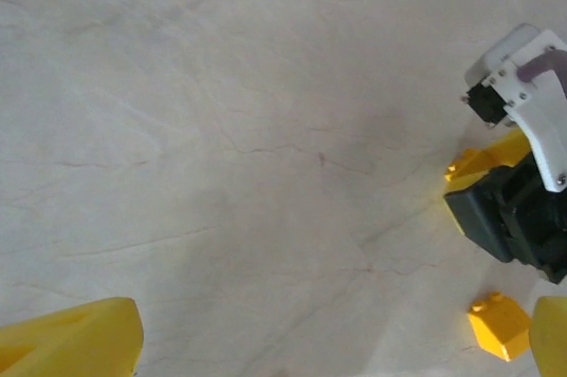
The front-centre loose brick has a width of 4 cm.
